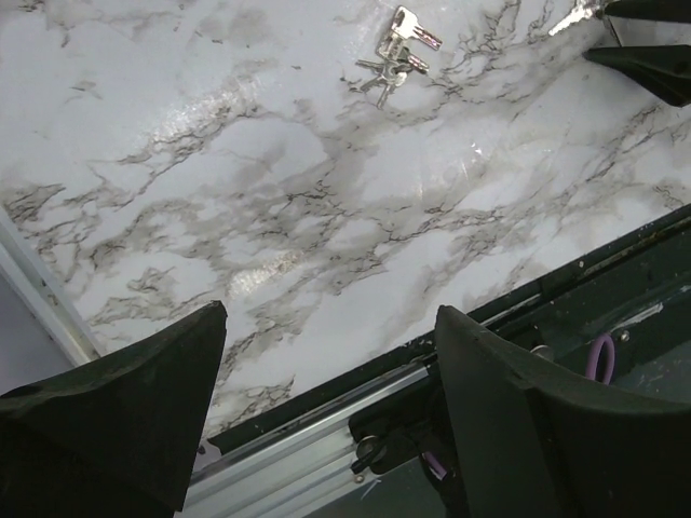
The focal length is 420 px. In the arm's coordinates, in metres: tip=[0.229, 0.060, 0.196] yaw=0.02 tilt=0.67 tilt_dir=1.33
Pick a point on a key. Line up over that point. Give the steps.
Key: pixel (404, 26)
Where the gripper would land: (292, 234)
Error right in the image ~ 0.084 m
Error up in the image ~ 0.148 m
Image right, in the arm's axes = (cos(yaw), sin(yaw)) = (cos(0.02), sin(0.02)) = (1.000, 0.020)
Image up, in the arm's axes = (-sin(yaw), cos(yaw)) = (-0.020, 1.000)
Move = error right * image right + error up * image up = 0.084 * (1.000, 0.020) + 0.148 * (-0.020, 1.000) = (0.081, 0.150) m
New position = tip + move = (0.229, 0.060) + (0.081, 0.150) = (0.310, 0.210) m
Distance to move = sqrt(0.081**2 + 0.150**2) = 0.170 m
Already lined up (within 0.02 m)? 0.170 >= 0.02, so no
